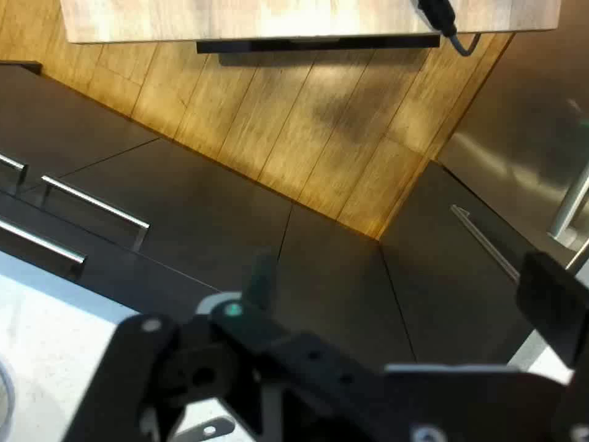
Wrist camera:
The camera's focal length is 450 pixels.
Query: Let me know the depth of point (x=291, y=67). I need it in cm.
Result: 126.5 cm
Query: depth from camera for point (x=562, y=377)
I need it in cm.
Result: 48.7 cm
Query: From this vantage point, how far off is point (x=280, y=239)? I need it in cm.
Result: 103.7 cm
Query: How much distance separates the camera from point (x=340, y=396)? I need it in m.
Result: 0.080 m
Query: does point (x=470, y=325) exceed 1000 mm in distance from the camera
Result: no
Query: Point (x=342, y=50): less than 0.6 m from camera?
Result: no
